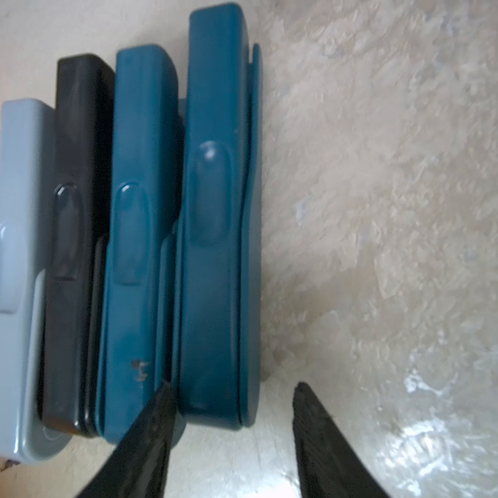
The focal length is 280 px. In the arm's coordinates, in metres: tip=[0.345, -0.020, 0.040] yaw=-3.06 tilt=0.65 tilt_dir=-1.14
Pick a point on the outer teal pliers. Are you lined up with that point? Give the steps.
Outer teal pliers: pixel (214, 216)
Spot straight below the gripper: (235, 406)
Gap right in the picture ≈ -0.005 m
Gap up in the picture ≈ 0.060 m
Picture right, in the arm's axes = (cos(yaw), sin(yaw)) = (cos(-3.06), sin(-3.06)) = (-0.997, -0.082)
Picture up, in the arm's axes = (-sin(yaw), cos(yaw)) = (0.082, -0.997)
Move = gap right × picture right + gap up × picture up = -0.005 × (-0.997, -0.082) + 0.060 × (0.082, -0.997) = (0.010, -0.059) m
Target = tip + move = (0.345, -0.020) + (0.010, -0.059) = (0.355, -0.079) m
Distance to move = √(0.010² + (-0.059)²) = 0.060 m
Lined up (within 0.02 m)? 0.060 ≥ 0.02, so no
